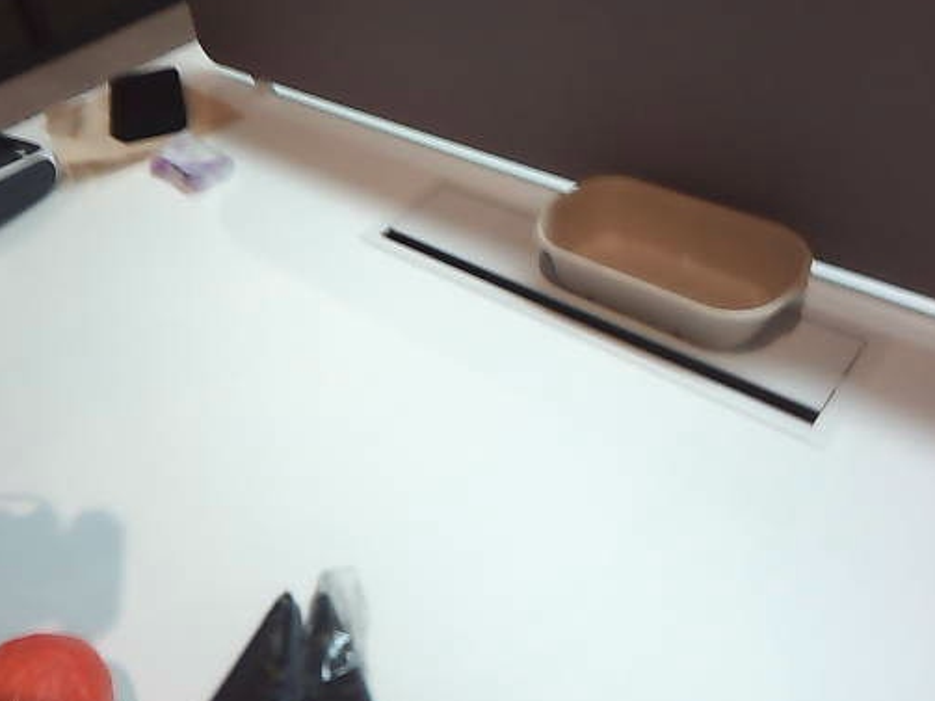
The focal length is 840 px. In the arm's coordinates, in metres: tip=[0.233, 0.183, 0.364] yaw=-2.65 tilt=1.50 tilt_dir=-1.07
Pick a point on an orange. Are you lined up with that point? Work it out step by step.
Orange: at (30, 687)
Spot straight below the gripper: below the image
Offset right in the image ≈ -0.188 m
Offset up in the image ≈ 0.143 m
Image right, in the arm's axes = (cos(yaw), sin(yaw)) = (cos(-2.65), sin(-2.65)) = (-0.882, -0.472)
Image up, in the arm's axes = (-sin(yaw), cos(yaw)) = (0.472, -0.882)
Move = offset right * image right + offset up * image up = -0.188 * (-0.882, -0.472) + 0.143 * (0.472, -0.882) = (0.233, -0.037) m
Goal = tip + move = (0.233, 0.183) + (0.233, -0.037) = (0.466, 0.146) m
Length of the move = sqrt(0.233^2 + (-0.037)^2) = 0.236 m
Lined up (within 0.02 m)? 0.236 >= 0.02, so no
